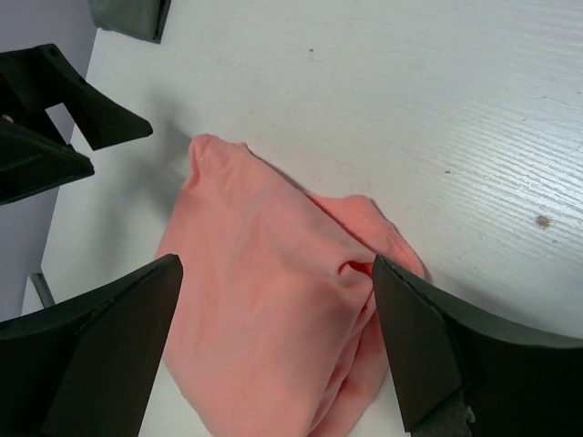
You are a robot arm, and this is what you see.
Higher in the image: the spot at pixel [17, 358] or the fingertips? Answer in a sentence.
In the image, the fingertips appear higher than the spot at pixel [17, 358].
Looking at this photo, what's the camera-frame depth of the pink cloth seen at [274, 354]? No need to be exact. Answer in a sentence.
The camera is 24 centimeters from the pink cloth.
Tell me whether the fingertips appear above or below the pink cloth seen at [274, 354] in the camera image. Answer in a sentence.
The fingertips appear above the pink cloth seen at [274, 354] in the camera image.
